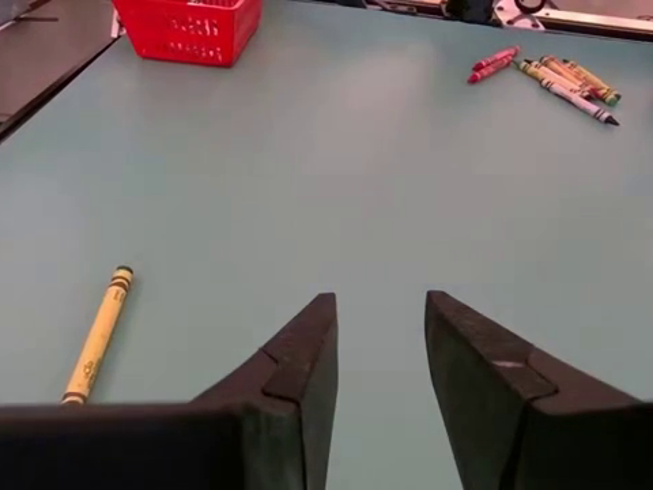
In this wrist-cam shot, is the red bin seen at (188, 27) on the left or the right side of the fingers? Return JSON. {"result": "left"}
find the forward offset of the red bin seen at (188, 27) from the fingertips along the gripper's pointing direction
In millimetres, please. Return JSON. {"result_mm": 319}
